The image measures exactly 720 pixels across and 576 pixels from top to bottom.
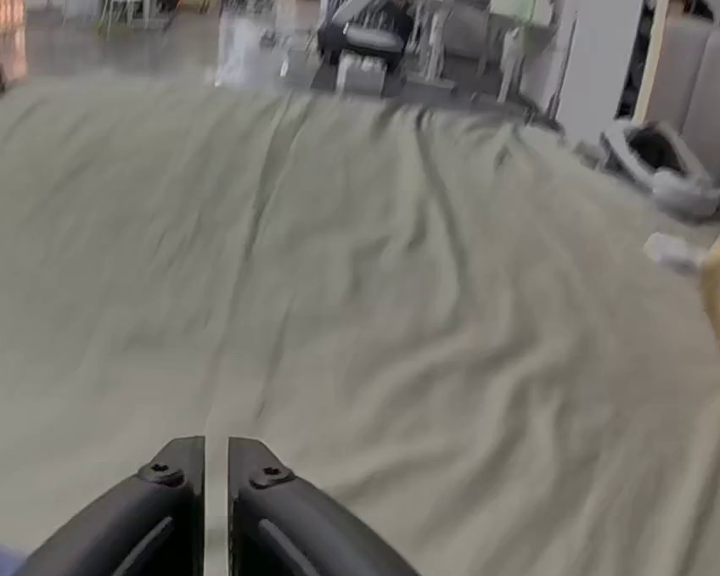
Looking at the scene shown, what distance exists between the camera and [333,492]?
0.810ft

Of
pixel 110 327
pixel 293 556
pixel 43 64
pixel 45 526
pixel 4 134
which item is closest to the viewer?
pixel 293 556

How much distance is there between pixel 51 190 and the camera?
1.397 feet

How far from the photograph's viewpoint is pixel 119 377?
26.7 centimetres

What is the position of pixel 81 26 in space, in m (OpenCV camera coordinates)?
(-3.204, -3.199, 4.547)

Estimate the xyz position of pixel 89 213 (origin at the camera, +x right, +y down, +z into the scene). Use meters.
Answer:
(-0.255, -0.070, 0.405)

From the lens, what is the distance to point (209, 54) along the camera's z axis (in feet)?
12.520

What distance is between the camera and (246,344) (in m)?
0.320

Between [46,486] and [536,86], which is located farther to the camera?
[536,86]

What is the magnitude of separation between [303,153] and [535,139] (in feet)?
1.810

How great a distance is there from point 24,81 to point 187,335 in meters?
0.870

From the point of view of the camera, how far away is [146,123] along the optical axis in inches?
25.10

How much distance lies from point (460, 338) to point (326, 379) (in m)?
0.121

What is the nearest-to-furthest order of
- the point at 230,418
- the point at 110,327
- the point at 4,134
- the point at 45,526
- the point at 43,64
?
the point at 45,526, the point at 230,418, the point at 110,327, the point at 4,134, the point at 43,64

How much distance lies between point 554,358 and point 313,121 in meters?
0.549

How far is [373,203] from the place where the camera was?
53.9 centimetres

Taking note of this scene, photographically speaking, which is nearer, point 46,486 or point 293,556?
point 293,556

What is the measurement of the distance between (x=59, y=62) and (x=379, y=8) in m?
2.810

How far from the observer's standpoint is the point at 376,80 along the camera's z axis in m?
3.227

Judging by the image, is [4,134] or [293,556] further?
[4,134]

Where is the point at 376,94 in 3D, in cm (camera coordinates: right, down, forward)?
(16.4, -133.7, 324.4)

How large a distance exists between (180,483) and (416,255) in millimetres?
400

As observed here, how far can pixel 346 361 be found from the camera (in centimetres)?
33.0
